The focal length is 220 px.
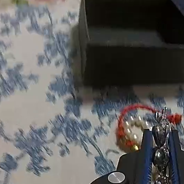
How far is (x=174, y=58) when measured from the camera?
200mm

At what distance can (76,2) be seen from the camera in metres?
0.931

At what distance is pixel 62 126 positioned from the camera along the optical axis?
19.2 centimetres

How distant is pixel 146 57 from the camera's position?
0.197 metres

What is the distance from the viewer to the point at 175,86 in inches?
9.28

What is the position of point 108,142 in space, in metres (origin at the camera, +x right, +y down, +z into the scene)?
(0.013, 0.044, 0.185)

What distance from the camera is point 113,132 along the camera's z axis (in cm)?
19.2

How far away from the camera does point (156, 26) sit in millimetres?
302

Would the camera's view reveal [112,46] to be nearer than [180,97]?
Yes

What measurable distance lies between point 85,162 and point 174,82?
0.135m

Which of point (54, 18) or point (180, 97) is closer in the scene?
point (180, 97)

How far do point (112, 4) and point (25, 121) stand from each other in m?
0.190

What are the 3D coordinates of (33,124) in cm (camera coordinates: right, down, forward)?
(-5.5, 2.9, 19.1)

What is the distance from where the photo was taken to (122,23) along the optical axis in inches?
11.72

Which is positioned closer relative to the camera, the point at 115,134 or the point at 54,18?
the point at 115,134

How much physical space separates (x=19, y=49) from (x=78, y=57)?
7.6cm

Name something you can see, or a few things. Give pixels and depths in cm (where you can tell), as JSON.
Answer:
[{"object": "open black box", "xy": [133, 47], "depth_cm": 18.6}, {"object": "silver chain necklace", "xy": [161, 159]}, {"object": "pearl strand", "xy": [133, 129]}]

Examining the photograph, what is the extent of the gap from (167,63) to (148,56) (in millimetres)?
24
